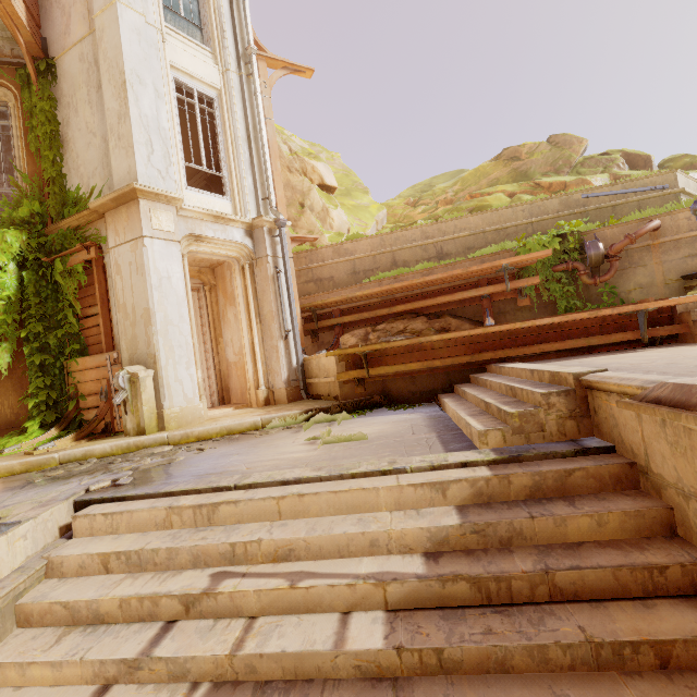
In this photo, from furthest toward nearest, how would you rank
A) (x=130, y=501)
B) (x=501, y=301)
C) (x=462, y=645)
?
(x=501, y=301), (x=130, y=501), (x=462, y=645)

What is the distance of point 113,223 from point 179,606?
692cm

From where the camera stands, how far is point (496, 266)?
7.82m

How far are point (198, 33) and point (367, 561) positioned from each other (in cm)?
1191

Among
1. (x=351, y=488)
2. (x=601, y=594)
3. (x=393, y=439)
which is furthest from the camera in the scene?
(x=393, y=439)

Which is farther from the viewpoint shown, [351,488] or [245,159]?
[245,159]

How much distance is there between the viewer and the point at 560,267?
7906 mm

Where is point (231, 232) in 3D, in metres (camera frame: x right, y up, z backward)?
(-2.75, 2.72, -8.18)

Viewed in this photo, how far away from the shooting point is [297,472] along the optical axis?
3.31 meters

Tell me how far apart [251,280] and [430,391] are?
5102 millimetres

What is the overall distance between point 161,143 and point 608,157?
856 inches

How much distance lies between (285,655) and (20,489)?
4120 mm

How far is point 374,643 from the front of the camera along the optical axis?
196 cm

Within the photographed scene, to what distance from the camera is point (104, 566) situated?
279 centimetres

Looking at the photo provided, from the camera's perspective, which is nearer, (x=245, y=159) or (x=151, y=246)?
(x=151, y=246)

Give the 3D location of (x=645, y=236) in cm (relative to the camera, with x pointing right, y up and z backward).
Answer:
(640, 241, -752)

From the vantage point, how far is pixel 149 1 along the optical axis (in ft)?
24.3

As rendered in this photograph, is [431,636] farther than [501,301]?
No

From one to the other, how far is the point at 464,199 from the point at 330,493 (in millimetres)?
19625

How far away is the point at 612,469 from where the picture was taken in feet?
8.52

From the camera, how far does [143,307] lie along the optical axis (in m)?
6.48

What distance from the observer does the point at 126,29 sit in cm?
688

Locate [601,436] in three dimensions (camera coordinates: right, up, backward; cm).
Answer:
(217, -75, -299)
